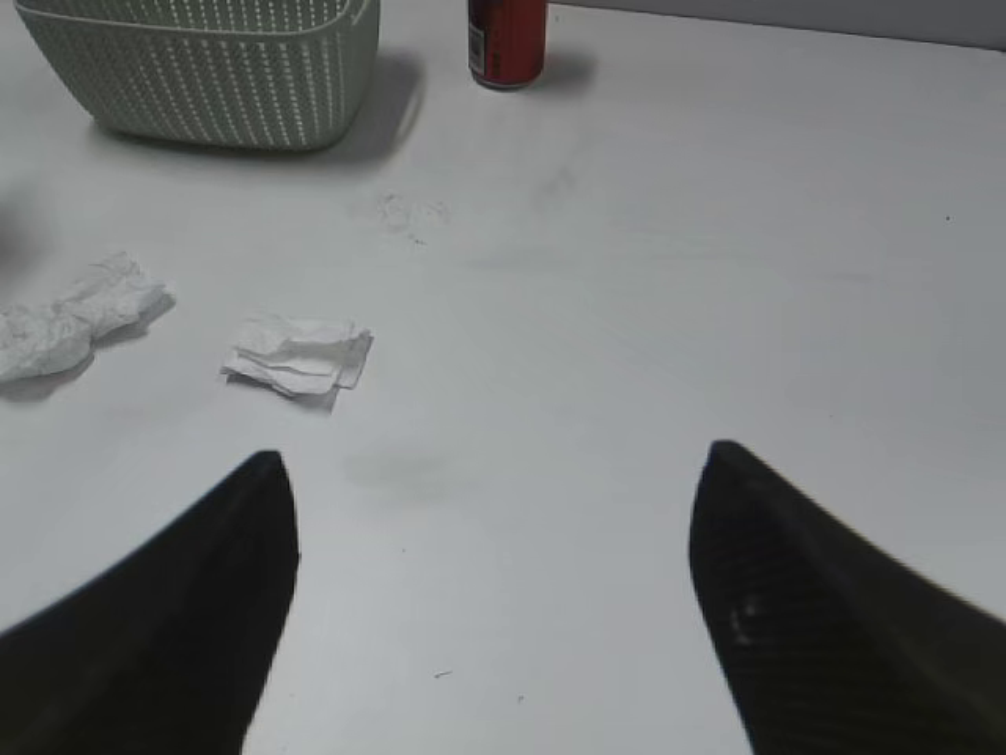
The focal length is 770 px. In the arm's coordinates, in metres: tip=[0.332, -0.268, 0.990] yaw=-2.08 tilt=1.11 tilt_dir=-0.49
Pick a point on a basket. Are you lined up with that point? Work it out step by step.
Basket: at (257, 74)
Where the gripper would land if it went straight down: (518, 748)
Offset right in the image: about -0.112 m
Offset up in the image: about 0.277 m
Image right, in the arm's axes = (cos(yaw), sin(yaw)) = (cos(-2.08), sin(-2.08)) = (-0.487, -0.873)
Image up, in the arm's axes = (-sin(yaw), cos(yaw)) = (0.873, -0.487)
Move = offset right * image right + offset up * image up = -0.112 * (-0.487, -0.873) + 0.277 * (0.873, -0.487) = (0.296, -0.037) m
Goal = tip + move = (0.332, -0.268) + (0.296, -0.037) = (0.628, -0.305) m
Distance to move = sqrt(0.296^2 + (-0.037)^2) = 0.298 m
Lined up (within 0.02 m)? 0.298 >= 0.02, so no
